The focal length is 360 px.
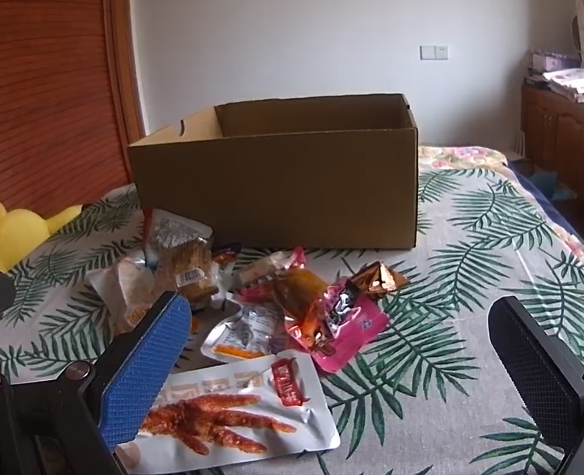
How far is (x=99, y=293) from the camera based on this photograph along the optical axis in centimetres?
31.3

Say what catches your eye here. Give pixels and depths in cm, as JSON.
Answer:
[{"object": "chicken-feet packet", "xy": [232, 411], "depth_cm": 19.0}]

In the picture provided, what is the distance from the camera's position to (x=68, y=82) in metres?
0.95

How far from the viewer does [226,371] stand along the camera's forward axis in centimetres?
22.1

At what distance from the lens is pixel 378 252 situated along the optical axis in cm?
34.6

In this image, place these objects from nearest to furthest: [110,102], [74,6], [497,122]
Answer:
[74,6] < [110,102] < [497,122]

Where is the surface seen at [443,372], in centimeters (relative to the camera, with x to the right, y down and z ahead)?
(9.4, 9.0, 20.7)

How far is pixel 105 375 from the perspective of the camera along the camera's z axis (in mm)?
72

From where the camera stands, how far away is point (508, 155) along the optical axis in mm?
1894

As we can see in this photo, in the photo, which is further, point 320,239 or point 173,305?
point 320,239

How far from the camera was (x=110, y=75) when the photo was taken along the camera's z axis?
1160 millimetres

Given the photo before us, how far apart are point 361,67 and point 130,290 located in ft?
6.48

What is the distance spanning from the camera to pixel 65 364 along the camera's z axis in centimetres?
24.5

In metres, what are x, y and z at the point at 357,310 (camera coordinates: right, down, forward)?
(0.049, 0.056, 0.267)

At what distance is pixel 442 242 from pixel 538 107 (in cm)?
186.9

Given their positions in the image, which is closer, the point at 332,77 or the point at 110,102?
the point at 110,102

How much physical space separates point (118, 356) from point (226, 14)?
2.26 meters

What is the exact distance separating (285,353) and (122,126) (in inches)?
52.68
